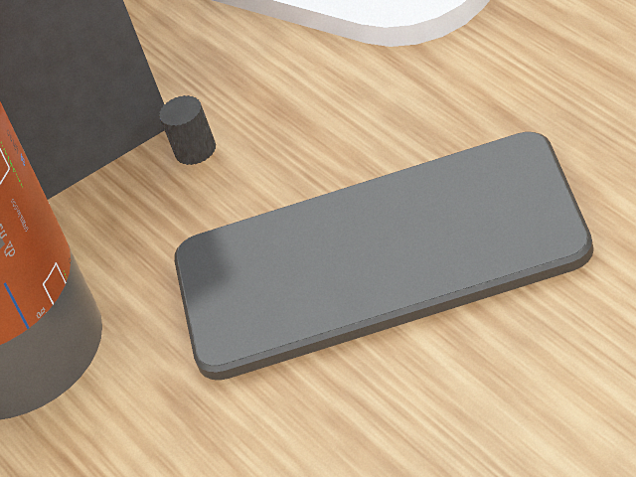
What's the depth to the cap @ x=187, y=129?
80.7 centimetres from the camera.
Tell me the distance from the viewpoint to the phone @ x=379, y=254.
Depth: 74.6 centimetres.
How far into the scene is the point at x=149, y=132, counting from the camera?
83.8 centimetres, roughly.
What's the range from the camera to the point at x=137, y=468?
That's 71.0 centimetres.
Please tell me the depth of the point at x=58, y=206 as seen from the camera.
Somewhere near 82.3 centimetres.
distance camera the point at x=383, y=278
Its depth is about 73.7 centimetres.
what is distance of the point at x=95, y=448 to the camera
It's roughly 72.2 centimetres from the lens.
